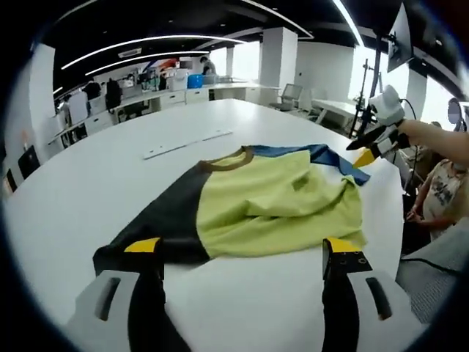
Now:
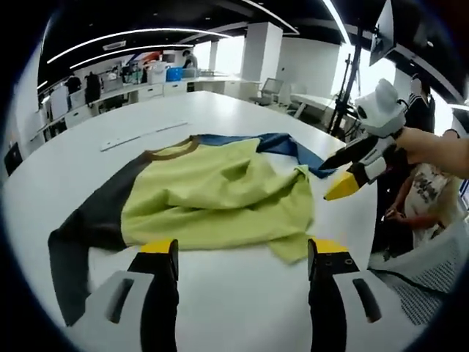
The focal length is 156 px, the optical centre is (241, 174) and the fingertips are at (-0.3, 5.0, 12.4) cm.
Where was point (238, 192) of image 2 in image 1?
[309, 201]
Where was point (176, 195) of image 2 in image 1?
[257, 206]
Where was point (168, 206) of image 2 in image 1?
[246, 216]
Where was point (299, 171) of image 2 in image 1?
[347, 181]
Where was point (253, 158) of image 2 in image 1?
[311, 169]
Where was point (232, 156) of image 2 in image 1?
[291, 167]
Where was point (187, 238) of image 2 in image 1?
[272, 244]
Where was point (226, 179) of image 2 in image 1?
[293, 189]
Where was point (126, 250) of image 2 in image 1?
[210, 263]
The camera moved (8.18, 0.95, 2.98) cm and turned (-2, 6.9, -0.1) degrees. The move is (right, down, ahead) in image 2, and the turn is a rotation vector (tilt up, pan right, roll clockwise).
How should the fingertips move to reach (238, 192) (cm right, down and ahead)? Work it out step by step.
In image 1: (309, 201)
Lens distortion: too large to triangulate
Depth by eye ≈ 20.6 cm
Right of the camera = (x - centre x) * depth / focal length = (238 - 241) * 20.6 / 156 = -0.4 cm
Down from the camera = (y - centre y) * depth / focal length = (192 - 174) * 20.6 / 156 = 2.4 cm
From the fingertips = (right, down, depth) - fingertips = (-0.4, 2.4, 20.6) - (-0.3, 5.0, 12.4) = (-0.1, -2.6, 8.2) cm
Between the fingers? no
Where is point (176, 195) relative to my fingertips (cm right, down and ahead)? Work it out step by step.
In image 1: (257, 206)
Lens distortion: too large to triangulate
Depth by eye ≈ 18.5 cm
Right of the camera ≈ -8.3 cm
Down from the camera ≈ 2.7 cm
From the fingertips = (right, down, depth) - fingertips = (-8.3, 2.7, 18.5) - (-0.3, 5.0, 12.4) = (-8.0, -2.3, 6.1) cm
Between the fingers? no
